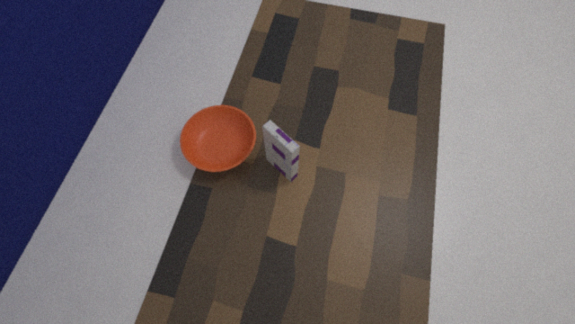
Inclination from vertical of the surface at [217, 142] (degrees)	90
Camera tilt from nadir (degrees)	25
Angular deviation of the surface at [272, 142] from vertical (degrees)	1
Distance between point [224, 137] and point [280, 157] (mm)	105
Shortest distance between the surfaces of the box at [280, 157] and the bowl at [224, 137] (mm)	16
